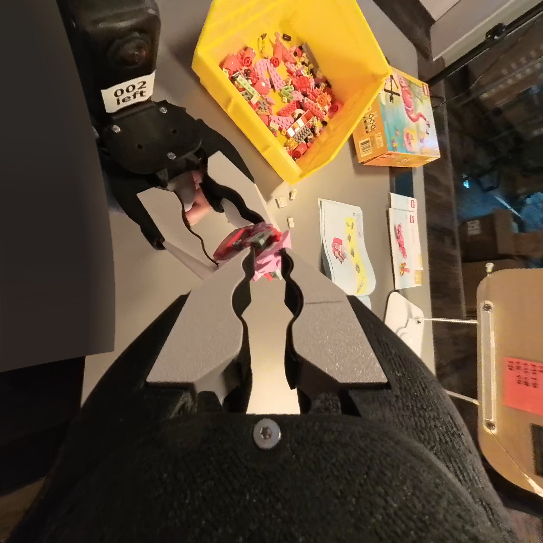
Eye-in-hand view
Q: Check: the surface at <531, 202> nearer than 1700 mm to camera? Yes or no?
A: No
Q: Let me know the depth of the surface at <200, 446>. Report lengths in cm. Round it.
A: 5 cm.
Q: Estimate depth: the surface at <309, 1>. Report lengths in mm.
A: 406 mm from the camera.
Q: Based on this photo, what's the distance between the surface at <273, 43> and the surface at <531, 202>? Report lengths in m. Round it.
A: Straight line: 5.76 m.
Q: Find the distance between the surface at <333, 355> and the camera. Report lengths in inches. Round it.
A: It's roughly 3 in from the lens.
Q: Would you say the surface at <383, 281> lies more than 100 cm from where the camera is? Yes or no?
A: No
